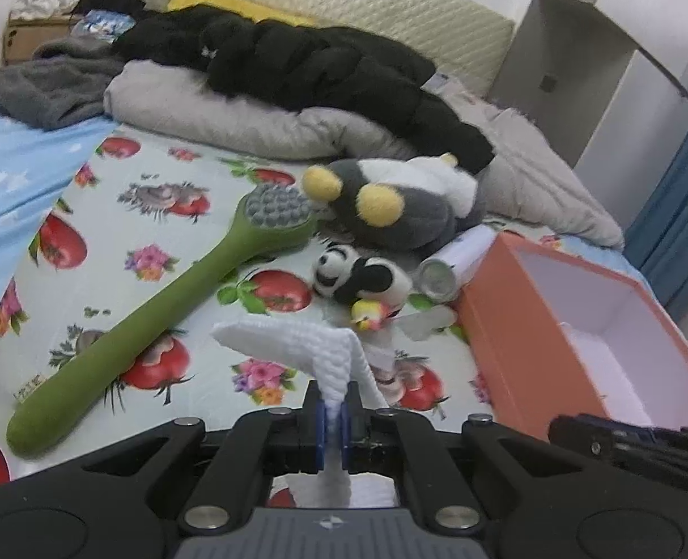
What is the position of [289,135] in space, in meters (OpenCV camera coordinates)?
(-0.092, -0.248, 0.698)

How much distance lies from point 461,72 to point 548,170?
108.5 centimetres

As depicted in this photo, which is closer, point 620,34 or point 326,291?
point 326,291

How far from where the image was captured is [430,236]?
1.817ft

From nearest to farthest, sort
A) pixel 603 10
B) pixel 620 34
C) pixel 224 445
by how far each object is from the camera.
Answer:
pixel 224 445 < pixel 603 10 < pixel 620 34

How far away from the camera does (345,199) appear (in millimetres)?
562

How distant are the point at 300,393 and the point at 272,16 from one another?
176.2 centimetres

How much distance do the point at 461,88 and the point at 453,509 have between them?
4.738 ft

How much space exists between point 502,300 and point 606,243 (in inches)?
31.31

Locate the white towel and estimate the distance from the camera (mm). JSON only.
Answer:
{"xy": [300, 345], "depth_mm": 150}

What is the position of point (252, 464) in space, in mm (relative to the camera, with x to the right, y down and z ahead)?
(-18, 36, 76)

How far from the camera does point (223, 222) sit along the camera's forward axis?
1.708 feet

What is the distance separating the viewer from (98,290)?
0.365 m

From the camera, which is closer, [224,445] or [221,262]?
[224,445]

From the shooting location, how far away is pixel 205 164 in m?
0.602

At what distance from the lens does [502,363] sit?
0.427 metres

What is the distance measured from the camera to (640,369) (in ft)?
1.733

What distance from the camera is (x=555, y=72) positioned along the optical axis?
78.44 inches
